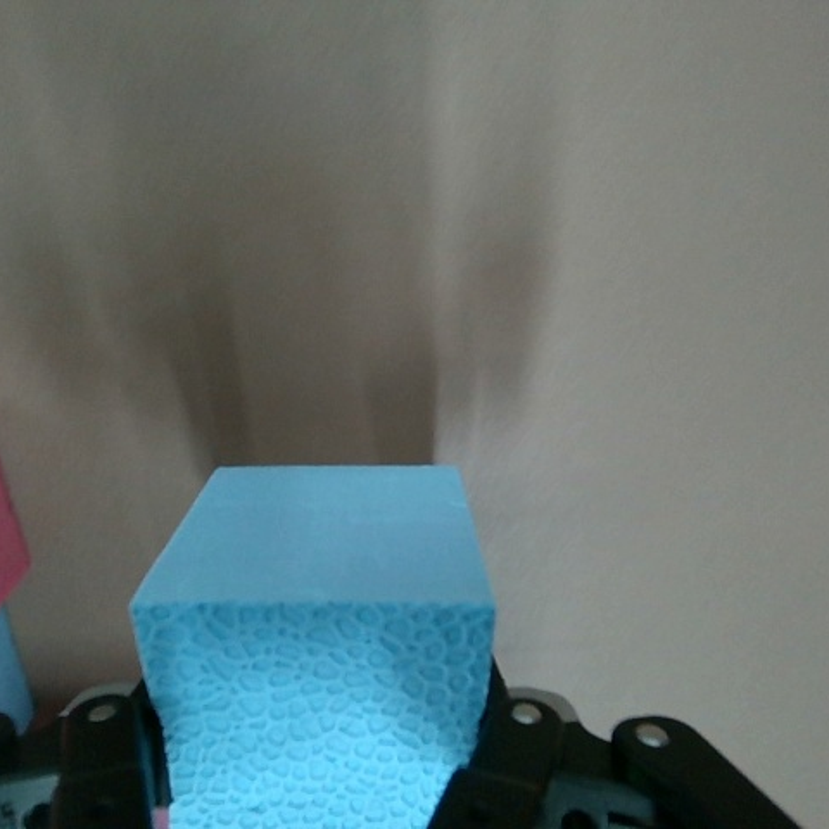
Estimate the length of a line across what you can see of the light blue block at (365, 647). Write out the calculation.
Physical span: about 5.8 cm
Edges: (139, 647), (491, 647)
Span in the image = 491 - 139 = 352 px
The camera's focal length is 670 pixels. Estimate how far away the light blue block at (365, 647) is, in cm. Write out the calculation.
Distance from the camera = focal length * physical span / span in the image = 670 * 5.8 / 352 = 11.0 cm
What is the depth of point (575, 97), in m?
0.153
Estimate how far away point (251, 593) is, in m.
0.110
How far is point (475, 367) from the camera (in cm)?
18.0
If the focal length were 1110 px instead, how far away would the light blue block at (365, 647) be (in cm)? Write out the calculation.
Distance from the camera = focal length * physical span / span in the image = 1110 * 5.8 / 352 = 18.3 cm
